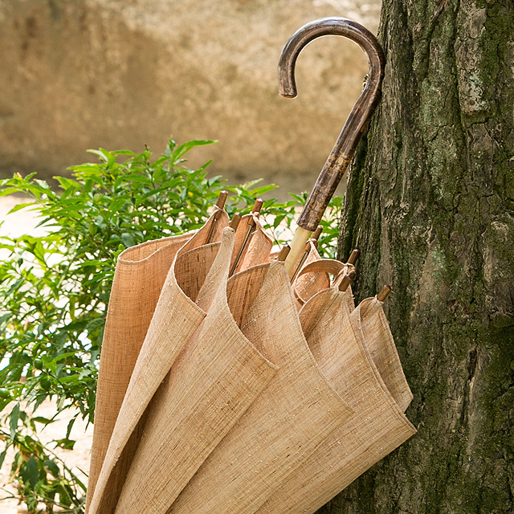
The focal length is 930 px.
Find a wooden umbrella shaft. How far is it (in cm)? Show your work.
Pixel: (351, 123)
Edge pixels: (288, 270), (344, 19)
Size in the image = √((344 − 288)² + (270 − 19)²) = 257 px
Real size ≈ 26.6 cm
Depth = focal length × real size ÷ size in the image = 930 × 26.6 ÷ 257 = 96.3 cm
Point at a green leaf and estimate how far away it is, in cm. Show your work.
Pixel: (14, 420)
Edge pixels: (11, 438), (17, 403)
Size in the image = √((17 − 11)² + (438 − 403)²) = 36 px
Real size ≈ 4.8 cm
Depth = focal length × real size ÷ size in the image = 930 × 4.8 ÷ 36 = 124.0 cm
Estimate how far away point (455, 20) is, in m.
0.933
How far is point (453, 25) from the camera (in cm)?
93.4
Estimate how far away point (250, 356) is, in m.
0.843
